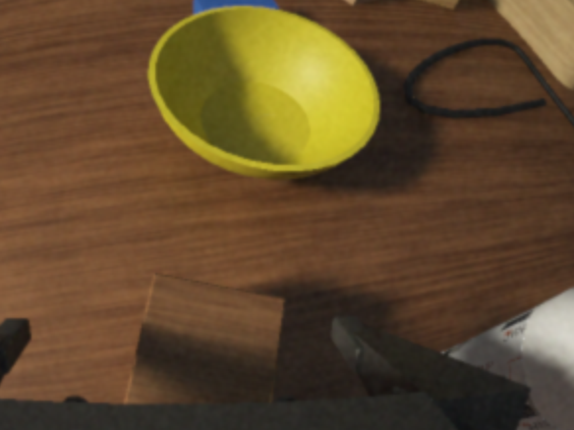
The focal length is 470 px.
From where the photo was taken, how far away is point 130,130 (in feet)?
0.788

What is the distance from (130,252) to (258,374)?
0.305ft

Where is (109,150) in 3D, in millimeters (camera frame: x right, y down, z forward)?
(-90, -35, 231)

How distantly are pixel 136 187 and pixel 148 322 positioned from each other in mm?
96

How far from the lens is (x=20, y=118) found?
0.229 meters

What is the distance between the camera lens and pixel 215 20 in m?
0.248

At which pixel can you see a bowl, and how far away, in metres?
(264,91), 0.269 metres

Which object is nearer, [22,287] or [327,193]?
[22,287]

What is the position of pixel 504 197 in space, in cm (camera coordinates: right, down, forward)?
(14.0, -1.4, 28.3)

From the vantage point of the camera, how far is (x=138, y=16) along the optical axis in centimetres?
28.8

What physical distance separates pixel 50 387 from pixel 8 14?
0.843ft

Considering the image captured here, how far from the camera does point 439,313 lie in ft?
0.760

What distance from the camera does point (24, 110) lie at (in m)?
0.232

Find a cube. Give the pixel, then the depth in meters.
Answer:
(205,344), 0.149 meters

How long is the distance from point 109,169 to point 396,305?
0.518 feet

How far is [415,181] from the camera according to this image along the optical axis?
10.58 inches

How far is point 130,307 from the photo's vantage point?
19.5 centimetres
